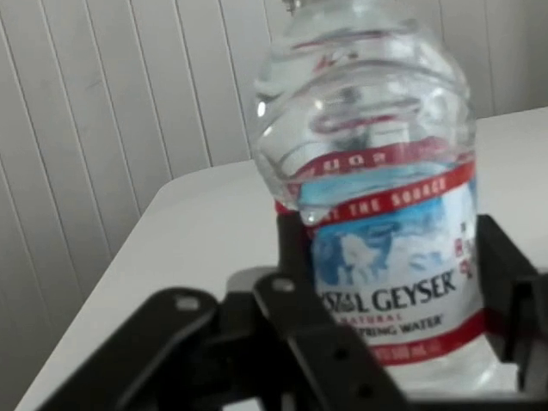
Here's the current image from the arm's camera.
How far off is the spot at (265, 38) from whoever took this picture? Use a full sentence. The spot at (265, 38) lies at roughly 1.22 metres from the camera.
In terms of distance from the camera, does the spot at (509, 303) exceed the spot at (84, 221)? No
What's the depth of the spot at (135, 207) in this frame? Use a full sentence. The range from the camera to the spot at (135, 207) is 1.31 metres.
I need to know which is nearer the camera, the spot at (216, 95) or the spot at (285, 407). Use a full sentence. The nearer to the camera, of the spot at (216, 95) and the spot at (285, 407), is the spot at (285, 407).
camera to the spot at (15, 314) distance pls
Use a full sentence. Seen from the camera, the spot at (15, 314) lies at a depth of 1.37 metres.
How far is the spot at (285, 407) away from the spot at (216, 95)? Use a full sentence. A string stretched from the spot at (285, 407) to the spot at (216, 95) would measure 1.17 metres.
